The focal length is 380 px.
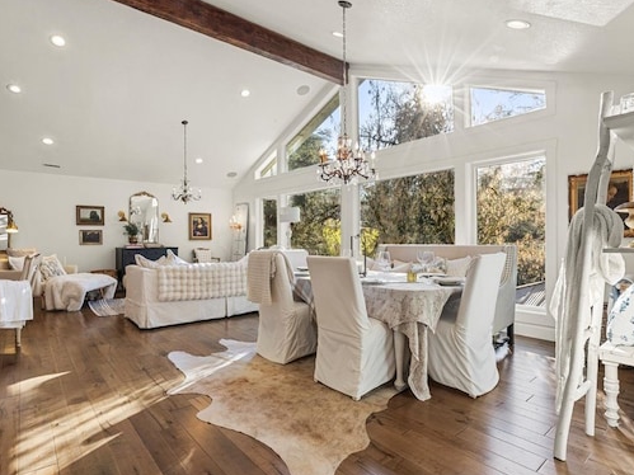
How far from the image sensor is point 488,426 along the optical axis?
2295 millimetres

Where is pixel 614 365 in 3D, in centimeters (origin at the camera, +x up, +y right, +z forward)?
(-74, 171, 226)

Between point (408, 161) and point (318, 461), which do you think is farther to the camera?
point (408, 161)

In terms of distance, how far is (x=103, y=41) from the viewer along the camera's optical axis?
5202 millimetres

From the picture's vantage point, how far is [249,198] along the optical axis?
9.63 metres

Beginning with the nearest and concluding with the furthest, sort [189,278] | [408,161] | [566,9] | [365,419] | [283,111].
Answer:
[365,419], [566,9], [189,278], [408,161], [283,111]

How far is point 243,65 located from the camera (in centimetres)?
623

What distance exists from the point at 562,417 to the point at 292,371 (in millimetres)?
1904

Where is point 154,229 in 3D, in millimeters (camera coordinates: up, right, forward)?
(198, -3966, 9143)

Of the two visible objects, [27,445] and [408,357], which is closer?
[27,445]

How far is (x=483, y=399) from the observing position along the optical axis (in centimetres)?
267

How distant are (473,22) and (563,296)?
2.61m

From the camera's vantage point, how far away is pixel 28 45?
500 centimetres

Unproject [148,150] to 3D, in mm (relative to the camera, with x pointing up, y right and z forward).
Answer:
(1835, -3577, 7956)

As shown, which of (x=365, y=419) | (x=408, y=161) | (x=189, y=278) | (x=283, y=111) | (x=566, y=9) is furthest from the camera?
(x=283, y=111)

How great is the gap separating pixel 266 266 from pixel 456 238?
300cm

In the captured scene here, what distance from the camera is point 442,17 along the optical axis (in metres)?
3.44

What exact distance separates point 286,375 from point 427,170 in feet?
12.3

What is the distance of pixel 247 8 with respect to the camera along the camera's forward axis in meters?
4.55

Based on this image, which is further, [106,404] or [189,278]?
[189,278]

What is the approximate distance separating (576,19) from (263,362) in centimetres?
366

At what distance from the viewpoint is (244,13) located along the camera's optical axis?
4.74 m

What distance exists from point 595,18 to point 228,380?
3.78m
